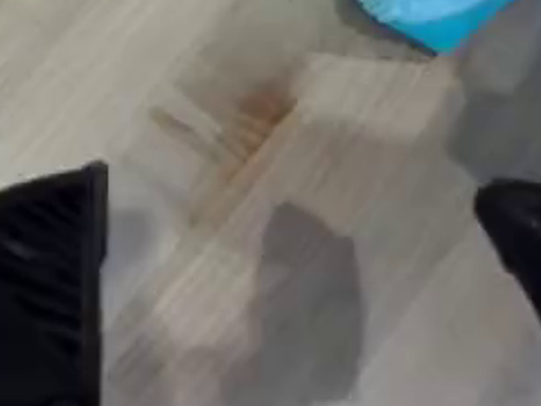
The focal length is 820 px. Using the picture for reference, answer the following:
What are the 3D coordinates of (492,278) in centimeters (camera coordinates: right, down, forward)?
(9.2, 3.1, 37.7)

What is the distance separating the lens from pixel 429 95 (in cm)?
37.9

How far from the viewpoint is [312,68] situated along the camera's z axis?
361mm

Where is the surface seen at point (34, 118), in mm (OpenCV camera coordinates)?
(-93, -33, 316)

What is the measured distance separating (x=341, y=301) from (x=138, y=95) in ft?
0.388

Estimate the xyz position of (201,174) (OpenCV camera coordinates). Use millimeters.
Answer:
(-28, -12, 338)

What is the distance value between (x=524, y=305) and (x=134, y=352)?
170 mm

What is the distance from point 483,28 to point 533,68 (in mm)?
29

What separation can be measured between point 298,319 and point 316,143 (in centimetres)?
7.4

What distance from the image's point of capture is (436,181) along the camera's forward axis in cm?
37.4

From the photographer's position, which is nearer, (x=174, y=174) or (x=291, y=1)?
(x=174, y=174)

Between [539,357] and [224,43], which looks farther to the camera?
[539,357]

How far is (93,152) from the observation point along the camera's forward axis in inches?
12.72

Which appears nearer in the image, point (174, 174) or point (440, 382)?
point (174, 174)

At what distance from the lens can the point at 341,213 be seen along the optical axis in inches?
14.04

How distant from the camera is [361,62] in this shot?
1.212 feet

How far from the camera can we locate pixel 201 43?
0.345 m

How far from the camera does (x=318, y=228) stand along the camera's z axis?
0.352m

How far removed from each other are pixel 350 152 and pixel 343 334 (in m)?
0.076

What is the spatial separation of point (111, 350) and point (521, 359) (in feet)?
0.573

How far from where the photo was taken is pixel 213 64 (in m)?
0.345
